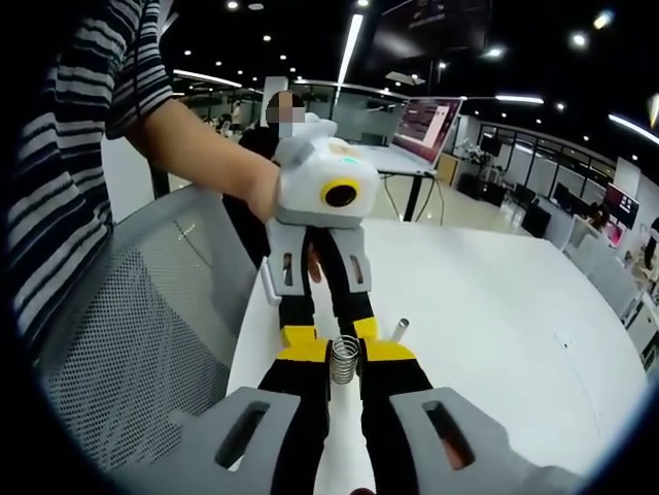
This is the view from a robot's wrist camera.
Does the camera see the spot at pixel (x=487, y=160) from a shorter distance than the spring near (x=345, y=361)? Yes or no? no
